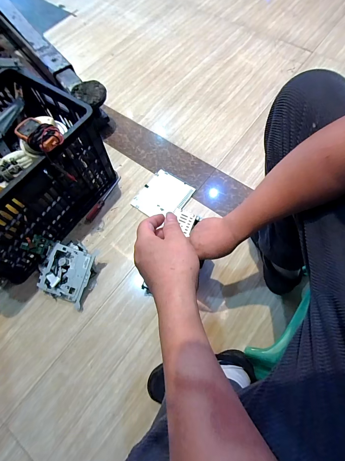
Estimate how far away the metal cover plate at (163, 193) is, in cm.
79.8
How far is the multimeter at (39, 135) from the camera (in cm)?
53.6
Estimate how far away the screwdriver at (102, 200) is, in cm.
79.6
